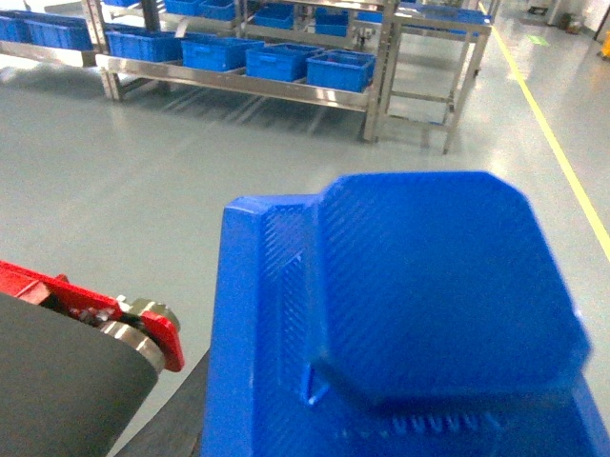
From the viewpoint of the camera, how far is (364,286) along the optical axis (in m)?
0.059

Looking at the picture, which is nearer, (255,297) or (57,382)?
(255,297)

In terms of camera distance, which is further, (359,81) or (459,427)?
(359,81)

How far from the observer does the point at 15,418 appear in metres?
0.314

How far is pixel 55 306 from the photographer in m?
0.448

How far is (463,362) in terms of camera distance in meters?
0.054

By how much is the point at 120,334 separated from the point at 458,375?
1.378 feet

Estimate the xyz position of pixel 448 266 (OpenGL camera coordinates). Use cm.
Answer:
(2.1, -0.4, -6.1)

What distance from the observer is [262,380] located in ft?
0.215

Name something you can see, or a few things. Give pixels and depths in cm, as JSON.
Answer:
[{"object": "red bracket", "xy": [143, 319], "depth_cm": 41.2}]

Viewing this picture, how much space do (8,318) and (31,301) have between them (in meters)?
0.034

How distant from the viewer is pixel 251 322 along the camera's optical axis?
0.074 metres

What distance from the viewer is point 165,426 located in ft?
0.306

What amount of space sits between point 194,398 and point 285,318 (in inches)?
1.78

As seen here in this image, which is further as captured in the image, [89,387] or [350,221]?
[89,387]

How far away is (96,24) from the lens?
255.3cm

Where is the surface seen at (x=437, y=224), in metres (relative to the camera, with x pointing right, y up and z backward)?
(0.020, 0.002, -0.063)
